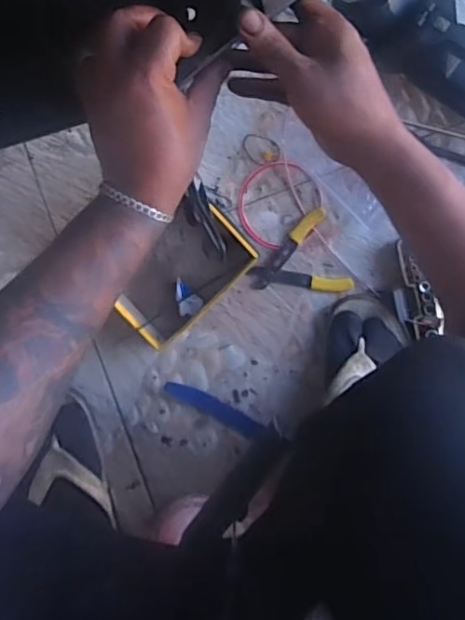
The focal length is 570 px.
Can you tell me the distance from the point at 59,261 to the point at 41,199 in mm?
398

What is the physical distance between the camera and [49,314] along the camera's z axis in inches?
13.84

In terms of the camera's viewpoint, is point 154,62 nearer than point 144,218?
Yes

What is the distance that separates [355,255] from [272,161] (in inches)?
6.11

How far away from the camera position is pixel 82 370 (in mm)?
735

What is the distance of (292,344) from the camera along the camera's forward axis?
72.0 centimetres

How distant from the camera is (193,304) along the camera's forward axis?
70.9 cm

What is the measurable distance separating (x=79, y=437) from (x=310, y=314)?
11.98 inches

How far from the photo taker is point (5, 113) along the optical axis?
41.2 centimetres

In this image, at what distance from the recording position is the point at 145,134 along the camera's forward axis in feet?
1.121

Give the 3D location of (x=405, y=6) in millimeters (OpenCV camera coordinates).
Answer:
(182, -318, 528)

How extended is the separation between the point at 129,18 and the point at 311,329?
1.513ft

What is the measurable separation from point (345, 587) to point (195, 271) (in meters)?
0.436

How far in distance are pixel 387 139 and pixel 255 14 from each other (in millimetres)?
119

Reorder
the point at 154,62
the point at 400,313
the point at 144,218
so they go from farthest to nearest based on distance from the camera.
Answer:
1. the point at 400,313
2. the point at 144,218
3. the point at 154,62

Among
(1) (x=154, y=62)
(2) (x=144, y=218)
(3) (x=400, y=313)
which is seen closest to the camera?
(1) (x=154, y=62)

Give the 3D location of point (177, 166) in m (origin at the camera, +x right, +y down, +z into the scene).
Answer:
(-0.035, -0.095, 0.357)

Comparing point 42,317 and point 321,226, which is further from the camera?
point 321,226

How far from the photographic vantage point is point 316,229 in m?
0.687

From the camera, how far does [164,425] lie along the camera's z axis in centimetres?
74.9

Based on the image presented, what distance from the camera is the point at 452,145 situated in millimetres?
651

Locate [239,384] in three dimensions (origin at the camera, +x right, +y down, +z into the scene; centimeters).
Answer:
(1.2, 8.0, 73.1)

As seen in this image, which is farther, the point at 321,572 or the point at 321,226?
the point at 321,226
